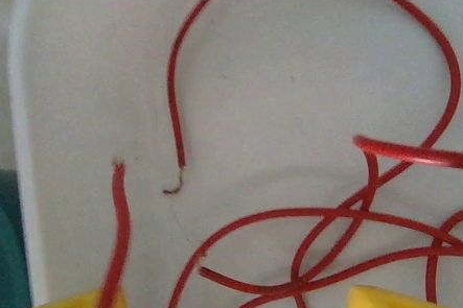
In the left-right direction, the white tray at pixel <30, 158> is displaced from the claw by 0.061 metres to the left.
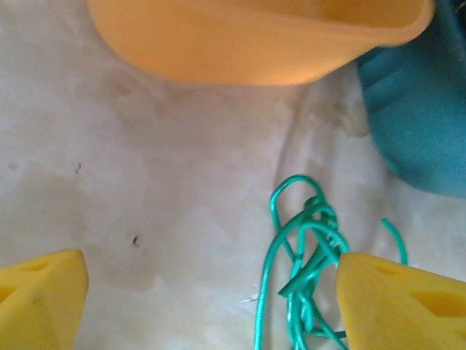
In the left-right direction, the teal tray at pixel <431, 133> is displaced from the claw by 0.104 metres to the right.
